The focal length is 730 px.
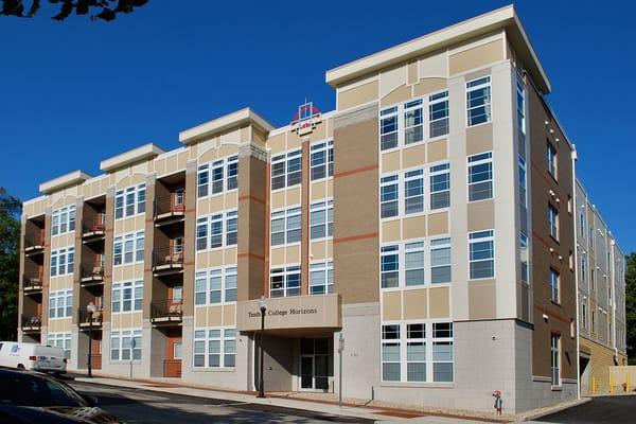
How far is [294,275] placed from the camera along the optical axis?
3766 centimetres

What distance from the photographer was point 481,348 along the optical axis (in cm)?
2886

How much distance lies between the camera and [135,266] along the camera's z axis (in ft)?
152

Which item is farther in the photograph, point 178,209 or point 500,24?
point 178,209

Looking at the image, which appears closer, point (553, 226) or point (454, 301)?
point (454, 301)

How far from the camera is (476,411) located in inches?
1120

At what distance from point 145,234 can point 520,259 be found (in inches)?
973

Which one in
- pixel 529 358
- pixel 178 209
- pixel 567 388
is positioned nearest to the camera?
pixel 529 358

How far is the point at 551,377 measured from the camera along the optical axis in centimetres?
3359

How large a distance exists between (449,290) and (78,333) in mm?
29400

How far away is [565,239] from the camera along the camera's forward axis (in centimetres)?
3969

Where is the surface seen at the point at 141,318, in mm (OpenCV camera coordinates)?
(-10822, 6532, 44750)

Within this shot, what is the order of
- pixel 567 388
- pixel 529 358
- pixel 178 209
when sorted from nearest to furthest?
pixel 529 358 < pixel 567 388 < pixel 178 209

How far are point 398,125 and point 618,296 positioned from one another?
37.9 m

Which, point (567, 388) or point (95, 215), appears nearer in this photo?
point (567, 388)

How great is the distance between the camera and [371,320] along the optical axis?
3253 cm

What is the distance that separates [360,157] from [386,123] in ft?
6.57

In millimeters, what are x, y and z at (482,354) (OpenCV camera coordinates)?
(6497, 5620, 28766)

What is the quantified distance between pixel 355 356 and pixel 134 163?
871 inches

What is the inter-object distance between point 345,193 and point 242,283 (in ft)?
25.8

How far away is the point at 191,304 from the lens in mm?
41312

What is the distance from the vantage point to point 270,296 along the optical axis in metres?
38.7

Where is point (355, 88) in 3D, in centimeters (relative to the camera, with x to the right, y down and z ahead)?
(183, -599, 3541)
